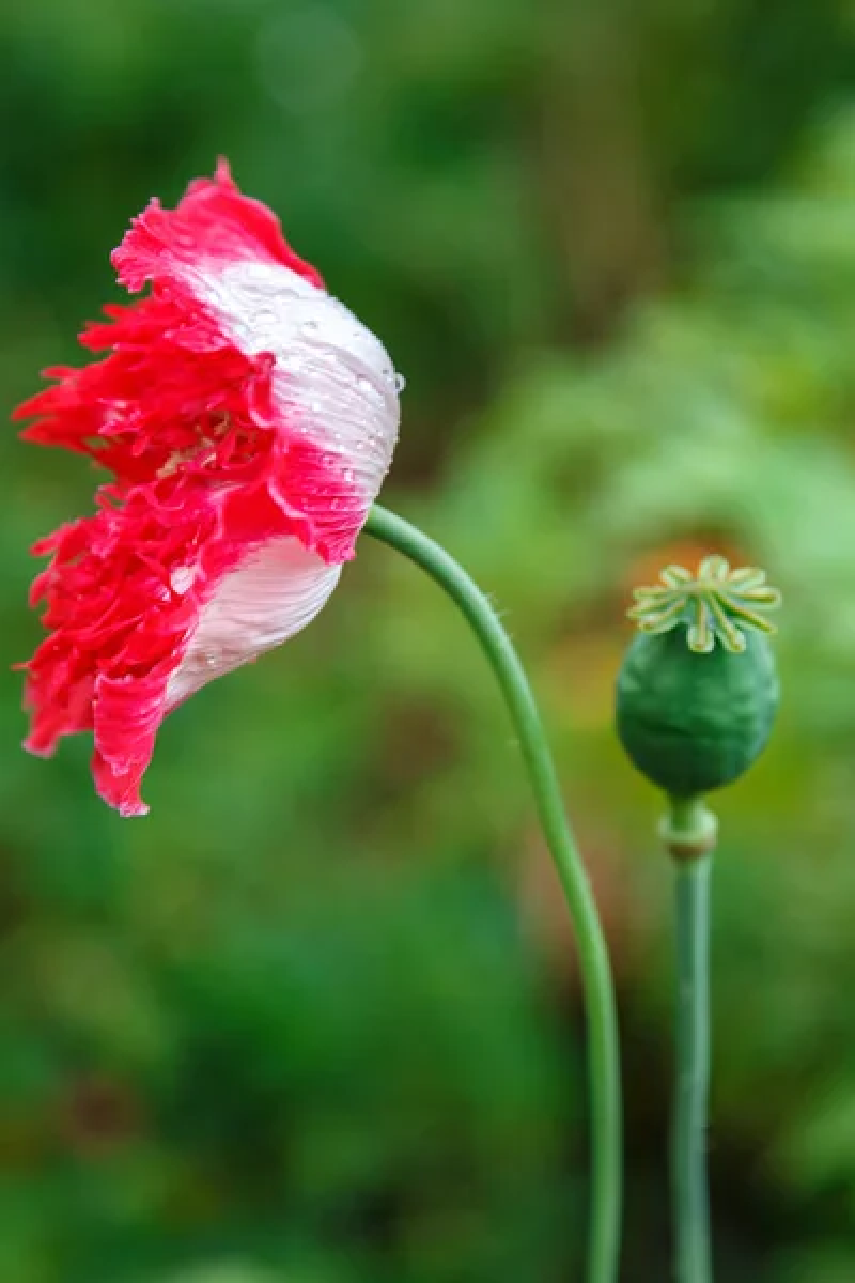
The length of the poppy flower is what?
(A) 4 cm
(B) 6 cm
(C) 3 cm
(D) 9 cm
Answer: (D)
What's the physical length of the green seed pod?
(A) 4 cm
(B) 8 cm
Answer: (A)
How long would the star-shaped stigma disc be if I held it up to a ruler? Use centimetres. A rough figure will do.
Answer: 2 cm
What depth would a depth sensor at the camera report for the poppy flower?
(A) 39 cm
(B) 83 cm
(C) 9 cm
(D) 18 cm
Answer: (A)
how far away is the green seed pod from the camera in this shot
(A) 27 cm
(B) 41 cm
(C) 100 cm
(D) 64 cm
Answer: (B)
